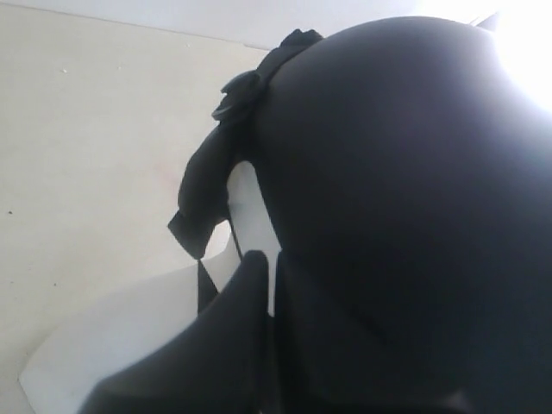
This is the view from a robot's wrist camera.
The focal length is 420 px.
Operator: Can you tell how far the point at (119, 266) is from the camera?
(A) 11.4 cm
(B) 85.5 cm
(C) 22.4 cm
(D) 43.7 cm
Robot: (D)
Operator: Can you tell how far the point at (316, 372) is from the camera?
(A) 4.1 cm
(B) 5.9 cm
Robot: (B)
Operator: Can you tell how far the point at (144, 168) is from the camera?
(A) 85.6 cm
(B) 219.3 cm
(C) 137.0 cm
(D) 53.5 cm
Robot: (D)
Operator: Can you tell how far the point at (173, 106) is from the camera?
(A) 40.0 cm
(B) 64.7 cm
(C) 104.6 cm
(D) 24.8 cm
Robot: (B)
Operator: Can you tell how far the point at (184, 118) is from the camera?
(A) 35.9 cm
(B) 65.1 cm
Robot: (B)
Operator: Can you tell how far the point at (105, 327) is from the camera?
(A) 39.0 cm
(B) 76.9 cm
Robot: (A)
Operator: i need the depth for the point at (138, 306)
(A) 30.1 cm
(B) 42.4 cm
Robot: (B)
